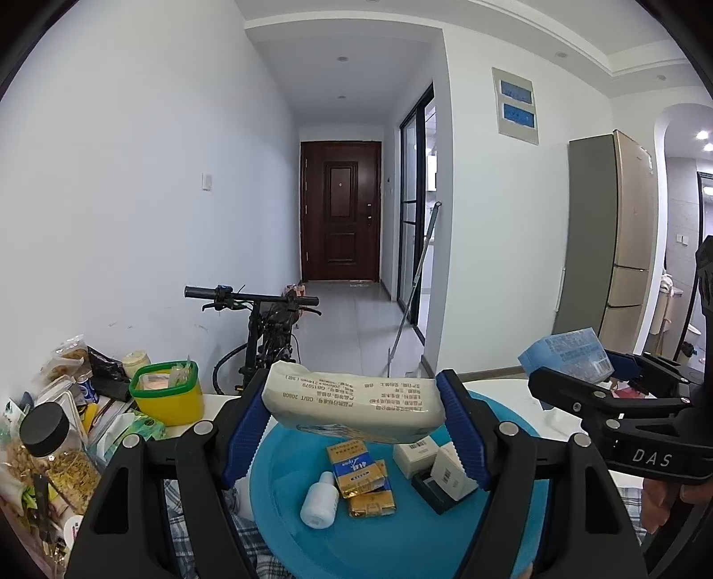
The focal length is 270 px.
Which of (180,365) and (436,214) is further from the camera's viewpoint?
(436,214)

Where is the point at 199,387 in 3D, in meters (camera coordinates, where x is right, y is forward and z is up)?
(-0.293, 0.435, -0.163)

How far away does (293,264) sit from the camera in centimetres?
359.9

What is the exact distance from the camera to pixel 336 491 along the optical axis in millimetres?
278

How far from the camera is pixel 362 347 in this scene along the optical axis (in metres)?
2.31

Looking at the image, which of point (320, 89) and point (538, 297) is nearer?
point (538, 297)

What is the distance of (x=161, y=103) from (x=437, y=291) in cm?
176.9

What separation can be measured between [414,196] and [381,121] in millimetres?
1754

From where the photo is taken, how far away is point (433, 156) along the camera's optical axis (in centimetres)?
224.5

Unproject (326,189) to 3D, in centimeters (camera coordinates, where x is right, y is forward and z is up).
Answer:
(-43.8, 385.7, 167.5)

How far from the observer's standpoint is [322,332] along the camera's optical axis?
8.504 ft

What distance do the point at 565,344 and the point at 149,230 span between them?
103.3cm

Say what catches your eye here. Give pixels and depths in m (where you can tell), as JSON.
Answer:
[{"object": "cream tissue pack", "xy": [352, 408], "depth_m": 0.098}, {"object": "blue round basin", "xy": [285, 521]}, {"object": "fridge", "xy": [619, 241]}, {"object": "black-lidded jar", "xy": [49, 437]}, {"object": "bicycle", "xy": [268, 325]}, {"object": "small white bottle", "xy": [319, 501], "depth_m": 0.250}]

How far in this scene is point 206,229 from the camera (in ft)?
3.74

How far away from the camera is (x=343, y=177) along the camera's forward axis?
380.7cm

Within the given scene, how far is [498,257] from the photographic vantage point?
1502 mm

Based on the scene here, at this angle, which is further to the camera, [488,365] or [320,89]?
[320,89]

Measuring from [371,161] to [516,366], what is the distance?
3.40 meters
